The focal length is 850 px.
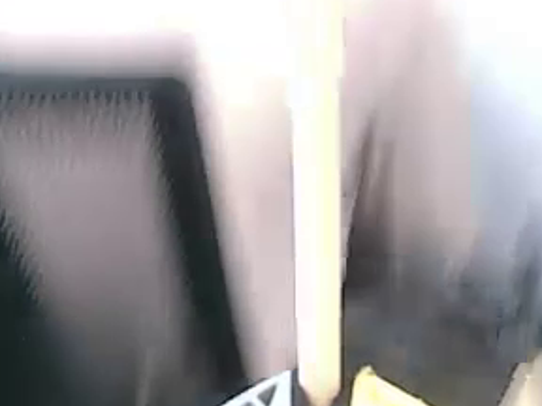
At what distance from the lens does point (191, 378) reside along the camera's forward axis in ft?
1.641

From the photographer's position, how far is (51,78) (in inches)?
17.38

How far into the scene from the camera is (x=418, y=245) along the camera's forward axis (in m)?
0.642

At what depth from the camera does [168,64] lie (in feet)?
1.459

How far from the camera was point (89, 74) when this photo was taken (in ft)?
1.451

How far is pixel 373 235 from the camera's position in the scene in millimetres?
651

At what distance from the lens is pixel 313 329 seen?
5.27 inches
